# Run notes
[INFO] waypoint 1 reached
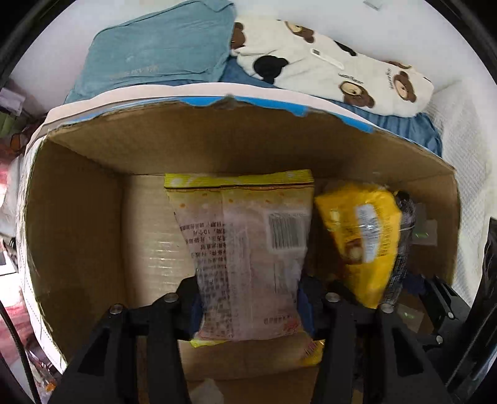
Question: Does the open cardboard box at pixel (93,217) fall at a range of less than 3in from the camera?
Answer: no

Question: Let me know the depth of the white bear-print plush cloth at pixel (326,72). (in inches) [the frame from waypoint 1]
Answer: The depth is 22.2in.

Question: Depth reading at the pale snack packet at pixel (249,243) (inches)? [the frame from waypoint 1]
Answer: I'd say 3.5in.

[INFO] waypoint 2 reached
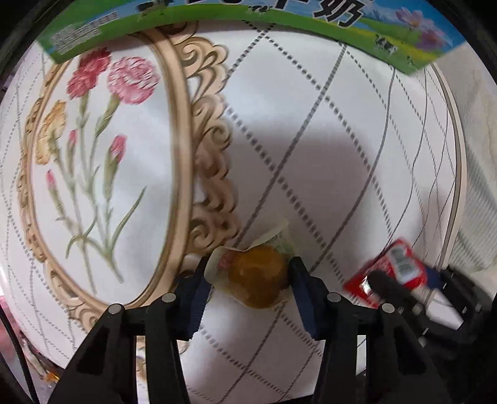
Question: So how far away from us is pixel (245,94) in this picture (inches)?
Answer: Somewhere near 3.3in.

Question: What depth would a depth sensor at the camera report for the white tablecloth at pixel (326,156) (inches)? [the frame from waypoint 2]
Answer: Somewhere near 3.7in.

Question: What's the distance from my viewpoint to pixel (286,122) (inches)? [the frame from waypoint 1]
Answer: Roughly 3.3in.

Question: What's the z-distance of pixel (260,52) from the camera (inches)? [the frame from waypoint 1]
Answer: 20.1in, roughly.

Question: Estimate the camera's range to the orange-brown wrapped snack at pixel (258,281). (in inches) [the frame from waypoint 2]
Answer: The camera is 3.6in from the orange-brown wrapped snack at pixel (258,281).

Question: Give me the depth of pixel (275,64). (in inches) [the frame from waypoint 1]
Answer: 21.1in, roughly.

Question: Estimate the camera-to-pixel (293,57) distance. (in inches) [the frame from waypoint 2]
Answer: Depth: 3.3in.

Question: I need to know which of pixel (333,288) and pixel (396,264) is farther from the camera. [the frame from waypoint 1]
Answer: It's pixel (396,264).

